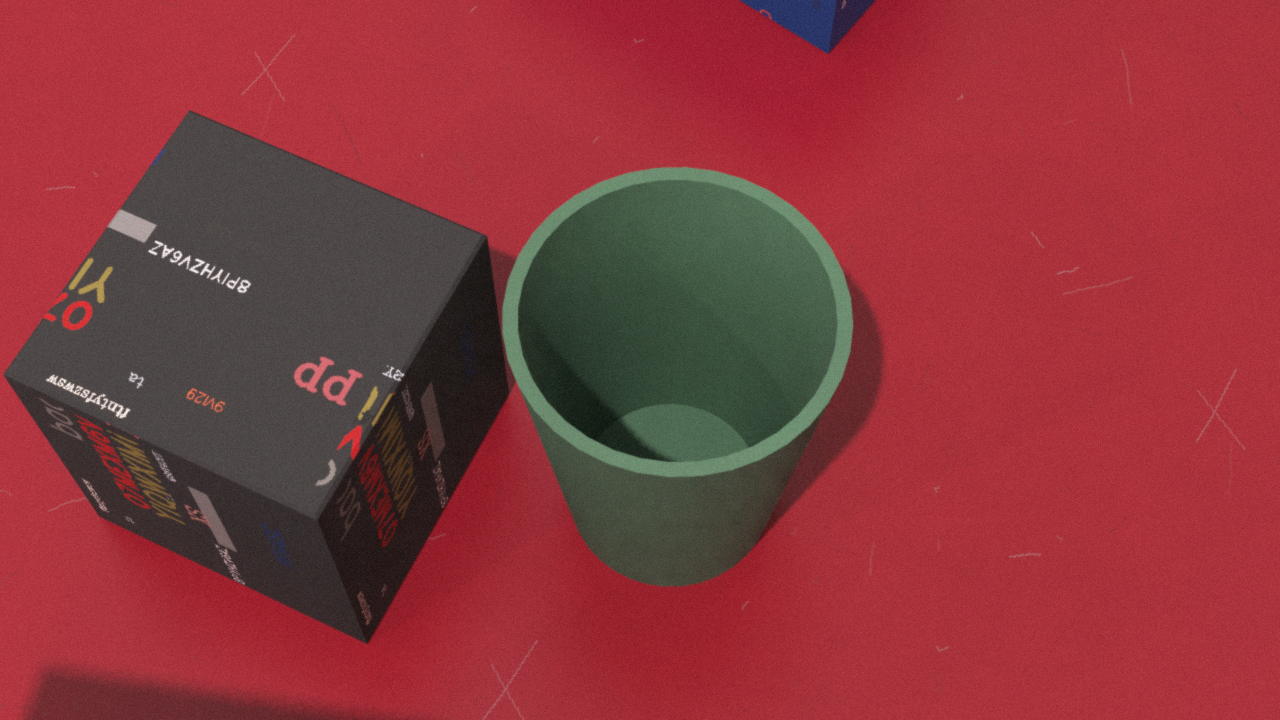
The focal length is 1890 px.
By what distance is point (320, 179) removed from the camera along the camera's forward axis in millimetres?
392

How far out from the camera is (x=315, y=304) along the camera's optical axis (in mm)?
379

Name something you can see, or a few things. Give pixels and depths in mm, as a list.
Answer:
- box (271,371): 372 mm

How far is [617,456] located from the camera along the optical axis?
13.84 inches

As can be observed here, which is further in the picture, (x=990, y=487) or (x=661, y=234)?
(x=990, y=487)

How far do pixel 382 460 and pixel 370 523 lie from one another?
1.7cm

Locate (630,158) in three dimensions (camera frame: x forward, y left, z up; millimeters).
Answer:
(485, 2, 52)

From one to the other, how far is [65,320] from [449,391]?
81mm

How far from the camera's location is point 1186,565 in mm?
435

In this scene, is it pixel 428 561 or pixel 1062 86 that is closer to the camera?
pixel 428 561

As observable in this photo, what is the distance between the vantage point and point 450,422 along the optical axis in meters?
0.416

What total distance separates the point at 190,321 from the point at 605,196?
0.087 m

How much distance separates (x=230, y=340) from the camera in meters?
0.375

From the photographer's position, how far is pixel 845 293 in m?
0.367

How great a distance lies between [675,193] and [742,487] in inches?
2.44

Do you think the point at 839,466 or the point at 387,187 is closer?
the point at 839,466

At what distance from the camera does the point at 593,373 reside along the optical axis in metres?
0.424

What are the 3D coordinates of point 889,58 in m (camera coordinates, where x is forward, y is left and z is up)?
(0.499, -0.066, 0.080)
